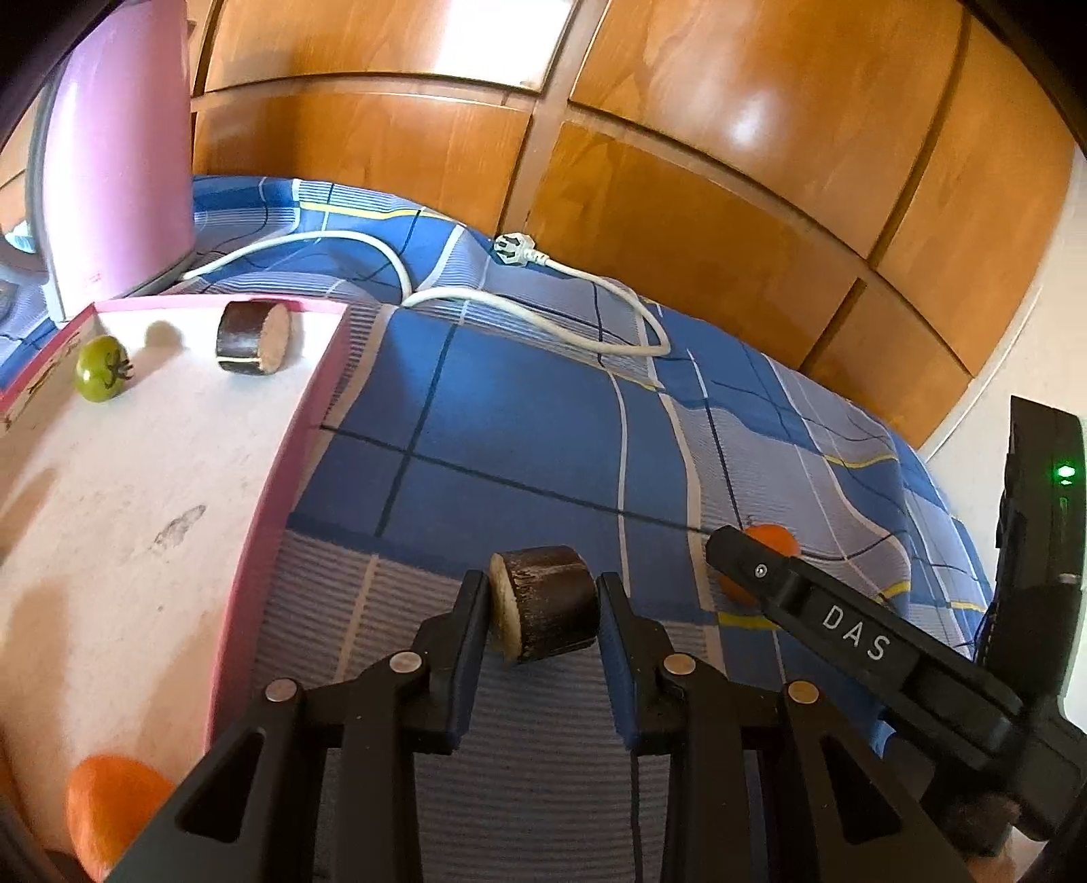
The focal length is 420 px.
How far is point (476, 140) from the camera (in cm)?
27.7
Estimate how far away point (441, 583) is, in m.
0.134
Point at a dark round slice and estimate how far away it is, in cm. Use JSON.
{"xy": [545, 608], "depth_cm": 10.4}
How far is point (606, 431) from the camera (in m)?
0.211
